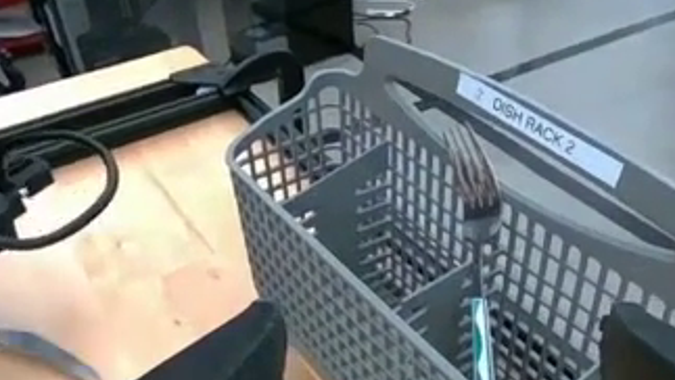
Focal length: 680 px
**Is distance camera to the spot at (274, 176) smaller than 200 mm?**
no

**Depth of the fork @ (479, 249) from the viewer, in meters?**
0.344 m

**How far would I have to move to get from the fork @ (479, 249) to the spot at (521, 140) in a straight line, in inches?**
2.5 in

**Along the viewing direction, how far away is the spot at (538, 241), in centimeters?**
33.6 cm

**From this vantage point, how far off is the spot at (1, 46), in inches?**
108.0 in

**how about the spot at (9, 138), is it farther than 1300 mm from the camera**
no

